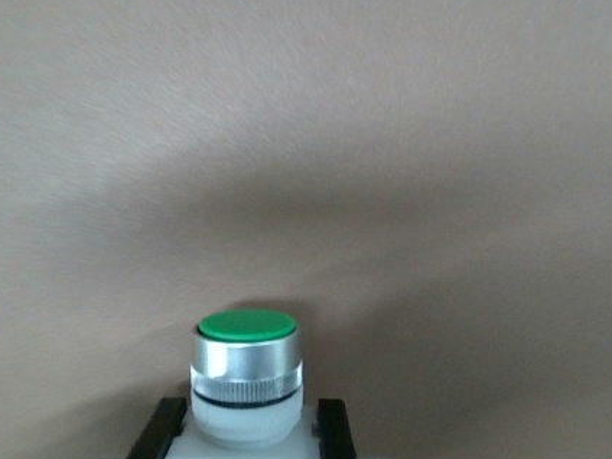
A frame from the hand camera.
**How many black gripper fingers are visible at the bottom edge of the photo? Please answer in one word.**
Two

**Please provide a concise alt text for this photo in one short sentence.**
A round-topped button with a metallic ring stands before a plain, softly shadowed surface.

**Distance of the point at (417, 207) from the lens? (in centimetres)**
17.3

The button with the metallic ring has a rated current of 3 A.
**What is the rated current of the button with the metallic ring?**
The rated current of the button is 3 A.

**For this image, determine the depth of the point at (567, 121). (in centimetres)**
17.4

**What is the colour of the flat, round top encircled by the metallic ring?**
The flat, round top is green.

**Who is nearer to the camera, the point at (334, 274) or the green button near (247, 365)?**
green button near (247, 365)

